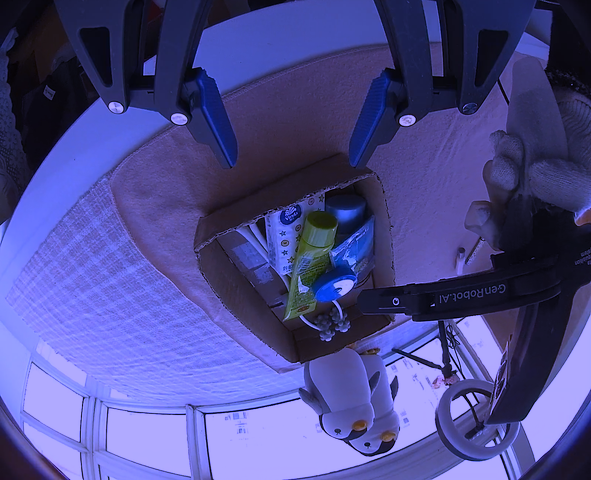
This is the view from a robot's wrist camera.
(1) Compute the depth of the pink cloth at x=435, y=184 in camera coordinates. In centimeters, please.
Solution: 26.8
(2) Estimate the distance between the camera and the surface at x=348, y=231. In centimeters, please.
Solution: 21.9
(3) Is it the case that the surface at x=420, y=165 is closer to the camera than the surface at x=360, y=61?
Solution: no
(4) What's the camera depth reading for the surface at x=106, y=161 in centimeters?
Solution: 16.8
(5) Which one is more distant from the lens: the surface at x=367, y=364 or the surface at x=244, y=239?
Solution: surface at x=367, y=364
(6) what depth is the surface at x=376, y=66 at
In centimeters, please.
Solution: 17.7
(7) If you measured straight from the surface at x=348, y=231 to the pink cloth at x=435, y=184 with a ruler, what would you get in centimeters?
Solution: 16.2
